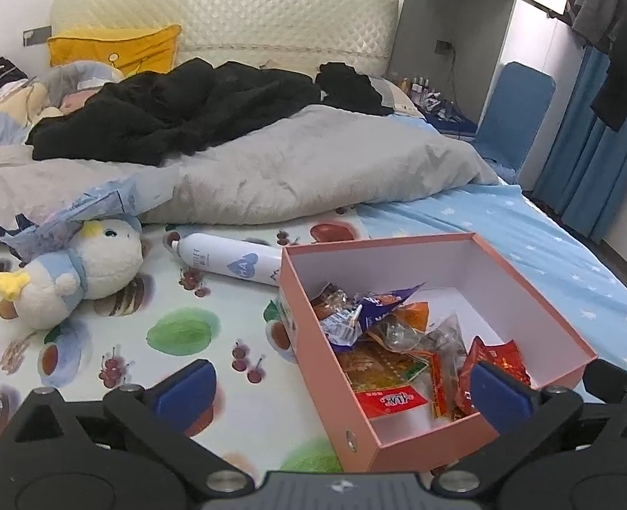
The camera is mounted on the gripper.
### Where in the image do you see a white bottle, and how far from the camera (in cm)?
(228, 260), 61.1 centimetres

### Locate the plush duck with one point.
(76, 272)

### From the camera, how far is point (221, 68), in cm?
112.1

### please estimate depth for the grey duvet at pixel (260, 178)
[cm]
79.5

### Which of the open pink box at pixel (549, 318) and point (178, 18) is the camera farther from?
point (178, 18)

